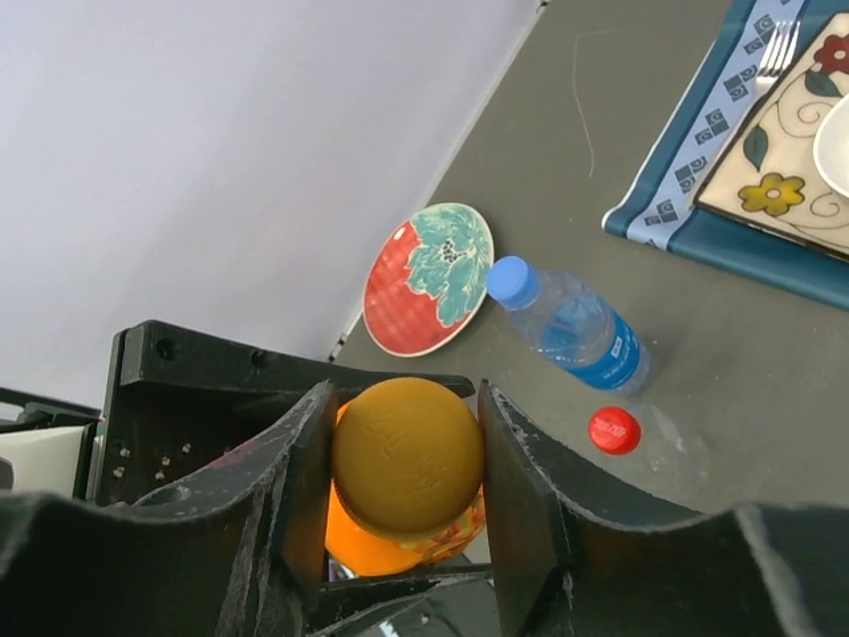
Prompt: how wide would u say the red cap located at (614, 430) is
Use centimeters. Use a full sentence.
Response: The width of the red cap located at (614, 430) is 3.1 cm.

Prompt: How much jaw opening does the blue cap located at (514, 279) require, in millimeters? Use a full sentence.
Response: The blue cap located at (514, 279) is approximately 36 mm in width.

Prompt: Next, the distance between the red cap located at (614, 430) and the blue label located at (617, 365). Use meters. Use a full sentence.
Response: Measured in 3D, the distance from the red cap located at (614, 430) to the blue label located at (617, 365) is 0.110 m.

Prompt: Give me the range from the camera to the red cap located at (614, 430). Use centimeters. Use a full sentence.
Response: The red cap located at (614, 430) is at a depth of 32.6 cm.

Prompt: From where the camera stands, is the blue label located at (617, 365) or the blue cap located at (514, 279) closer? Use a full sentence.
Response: Between the blue label located at (617, 365) and the blue cap located at (514, 279), the lens is nearest to the blue cap.

